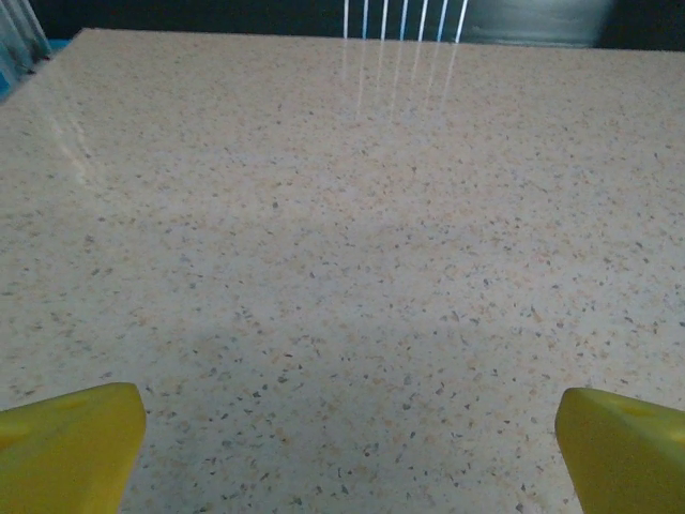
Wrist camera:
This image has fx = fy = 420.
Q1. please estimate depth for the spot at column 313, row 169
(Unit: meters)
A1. Roughly 0.272 m from the viewpoint.

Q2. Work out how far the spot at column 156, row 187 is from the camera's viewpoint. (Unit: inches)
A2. Depth: 10.1 in.

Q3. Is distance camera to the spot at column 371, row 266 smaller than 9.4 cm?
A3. no

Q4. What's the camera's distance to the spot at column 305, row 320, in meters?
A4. It's about 0.198 m away.

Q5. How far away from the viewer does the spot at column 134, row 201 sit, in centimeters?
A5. Depth: 24.8 cm.

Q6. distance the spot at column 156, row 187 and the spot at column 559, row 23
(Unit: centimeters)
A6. Somewhere around 39.8 cm.

